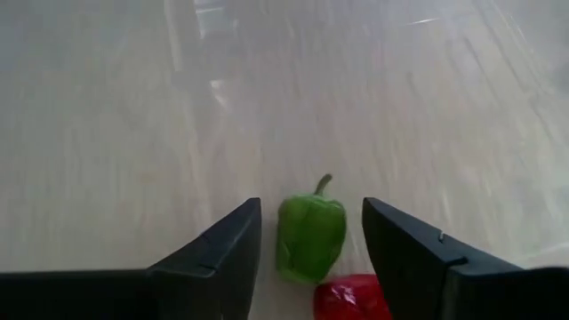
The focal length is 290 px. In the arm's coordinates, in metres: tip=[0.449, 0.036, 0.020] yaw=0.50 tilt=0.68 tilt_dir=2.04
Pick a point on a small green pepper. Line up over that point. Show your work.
Small green pepper: pixel (310, 236)
Going straight down, the gripper lands at: (317, 209)
Gap right in the image ≈ -0.003 m
Gap up in the image ≈ -0.010 m
Image right, in the arm's axes = (cos(yaw), sin(yaw)) = (cos(0.50), sin(0.50)) = (0.878, 0.479)
Image up, in the arm's axes = (-sin(yaw), cos(yaw)) = (-0.479, 0.878)
Move = gap right × image right + gap up × image up = -0.003 × (0.878, 0.479) + (-0.010) × (-0.479, 0.878) = (0.002, -0.010) m
New position = tip + move = (0.449, 0.036) + (0.002, -0.010) = (0.451, 0.026) m
Length of the move = √(0.002² + (-0.010)²) = 0.010 m
Lined up to begin with (within 0.02 m)? 0.010 < 0.02, so yes
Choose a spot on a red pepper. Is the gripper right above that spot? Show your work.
Red pepper: pixel (352, 298)
Going straight down, the gripper lands at: (317, 209)
Gap right in the image ≈ 0.013 m
Gap up in the image ≈ -0.031 m
Image right, in the arm's axes = (cos(yaw), sin(yaw)) = (cos(0.50), sin(0.50)) = (0.878, 0.479)
Image up, in the arm's axes = (-sin(yaw), cos(yaw)) = (-0.479, 0.878)
Move = gap right × image right + gap up × image up = 0.013 × (0.878, 0.479) + (-0.031) × (-0.479, 0.878) = (0.026, -0.021) m
New position = tip + move = (0.449, 0.036) + (0.026, -0.021) = (0.475, 0.015) m
Length of the move = √(0.026² + (-0.021)²) = 0.033 m
Lined up (within 0.02 m)? 0.033 ≥ 0.02, so no
